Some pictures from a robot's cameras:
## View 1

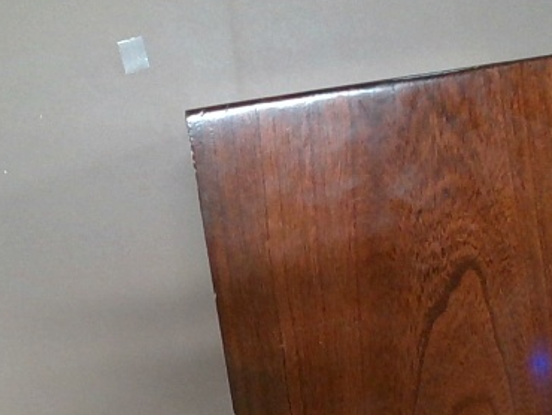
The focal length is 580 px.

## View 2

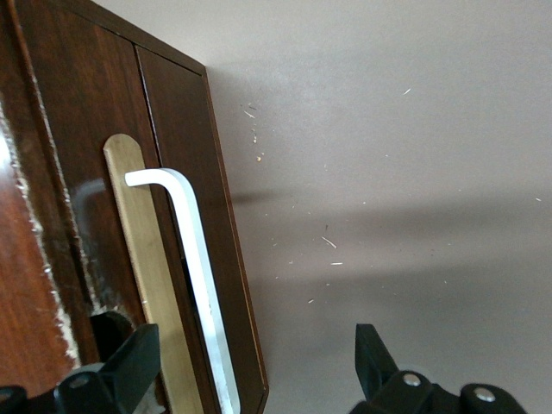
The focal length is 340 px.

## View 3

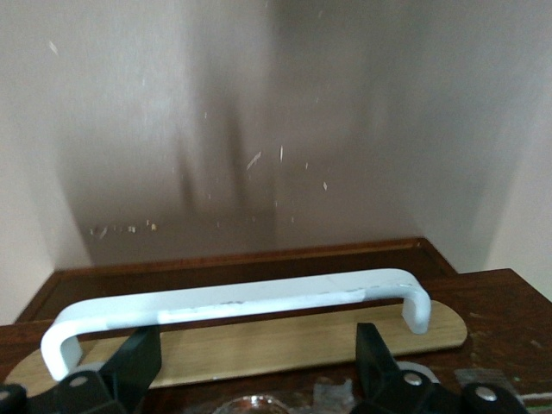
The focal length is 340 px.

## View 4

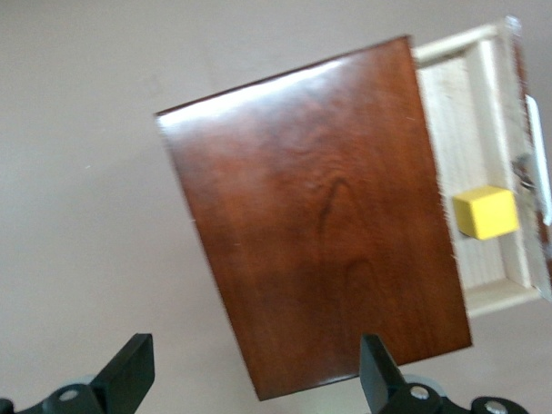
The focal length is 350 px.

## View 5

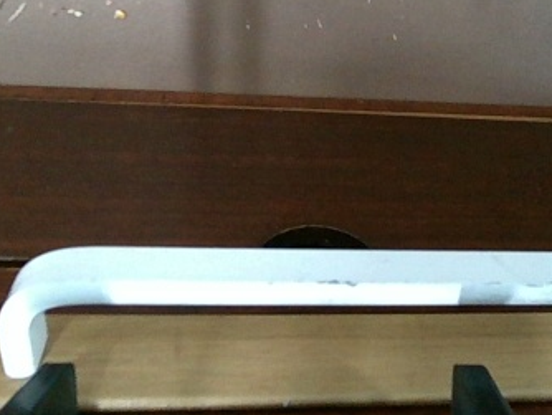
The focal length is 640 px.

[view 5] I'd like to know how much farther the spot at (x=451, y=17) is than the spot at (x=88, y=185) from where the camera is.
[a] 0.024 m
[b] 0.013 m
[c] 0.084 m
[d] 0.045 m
d
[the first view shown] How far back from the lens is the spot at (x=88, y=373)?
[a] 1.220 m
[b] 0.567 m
b
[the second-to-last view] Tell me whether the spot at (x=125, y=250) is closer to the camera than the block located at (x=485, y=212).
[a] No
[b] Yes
a
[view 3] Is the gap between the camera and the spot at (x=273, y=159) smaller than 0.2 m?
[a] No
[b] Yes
a
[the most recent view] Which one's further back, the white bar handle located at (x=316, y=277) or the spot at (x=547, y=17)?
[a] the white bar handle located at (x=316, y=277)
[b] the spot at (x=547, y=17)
b
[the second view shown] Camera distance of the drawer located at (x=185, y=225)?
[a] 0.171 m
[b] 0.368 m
a
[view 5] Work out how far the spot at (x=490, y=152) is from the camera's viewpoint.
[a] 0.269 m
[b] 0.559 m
a
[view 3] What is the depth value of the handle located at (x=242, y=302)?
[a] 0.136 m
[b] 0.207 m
a
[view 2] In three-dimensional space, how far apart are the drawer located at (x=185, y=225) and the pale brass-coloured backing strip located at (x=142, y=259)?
0.028 m
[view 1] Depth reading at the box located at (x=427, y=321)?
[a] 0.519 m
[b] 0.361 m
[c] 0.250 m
b
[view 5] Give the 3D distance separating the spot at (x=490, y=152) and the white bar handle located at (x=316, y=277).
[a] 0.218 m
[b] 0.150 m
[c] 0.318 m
b
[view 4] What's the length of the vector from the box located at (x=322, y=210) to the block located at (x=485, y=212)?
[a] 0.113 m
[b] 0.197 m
b
